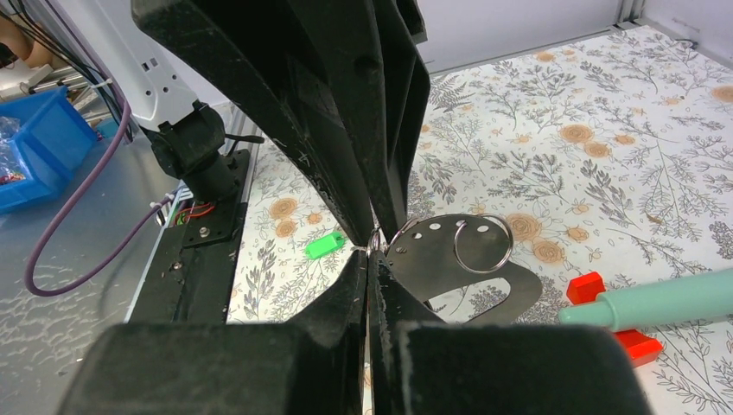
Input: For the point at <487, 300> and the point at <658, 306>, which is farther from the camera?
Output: point at <487, 300>
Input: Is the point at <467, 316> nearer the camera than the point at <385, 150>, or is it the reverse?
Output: point at <385, 150>
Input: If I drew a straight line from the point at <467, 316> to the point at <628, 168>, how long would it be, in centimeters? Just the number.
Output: 27
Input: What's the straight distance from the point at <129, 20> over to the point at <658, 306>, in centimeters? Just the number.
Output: 54
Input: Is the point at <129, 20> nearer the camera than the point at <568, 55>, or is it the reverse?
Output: point at <129, 20>
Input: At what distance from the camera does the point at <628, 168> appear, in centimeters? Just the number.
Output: 43
